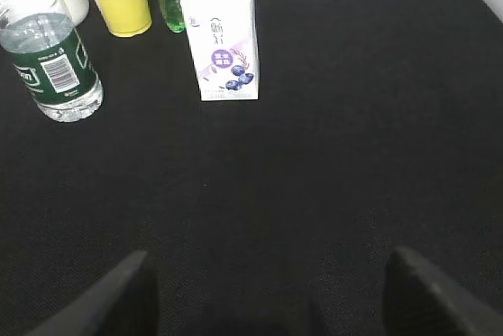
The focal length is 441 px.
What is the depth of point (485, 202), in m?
0.311
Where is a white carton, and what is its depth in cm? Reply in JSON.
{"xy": [222, 47], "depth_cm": 35.4}
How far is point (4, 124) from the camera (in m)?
0.388
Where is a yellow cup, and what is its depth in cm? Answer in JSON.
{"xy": [124, 11], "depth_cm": 44.3}
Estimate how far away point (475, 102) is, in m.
0.371
